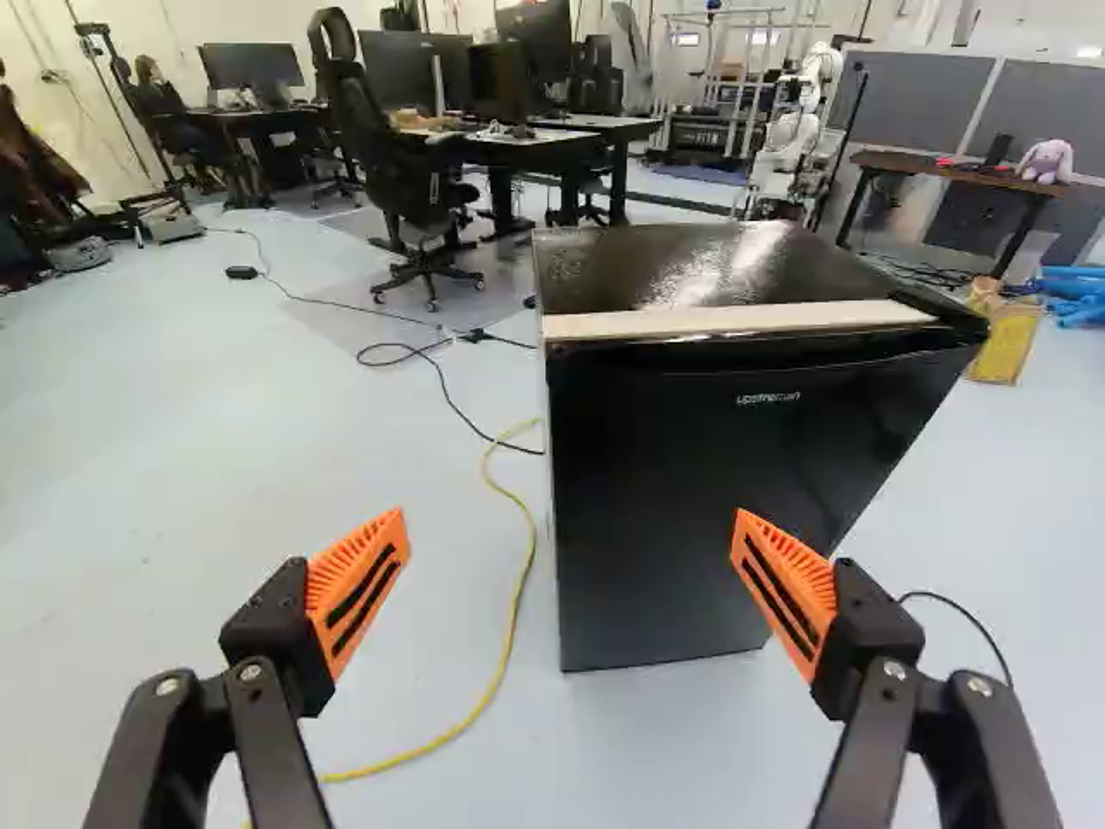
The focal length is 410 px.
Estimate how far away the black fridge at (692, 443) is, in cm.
50.5
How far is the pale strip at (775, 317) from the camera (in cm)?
46.3
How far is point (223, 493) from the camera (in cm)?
128.3
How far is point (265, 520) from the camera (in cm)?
119.9
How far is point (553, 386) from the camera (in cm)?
41.5
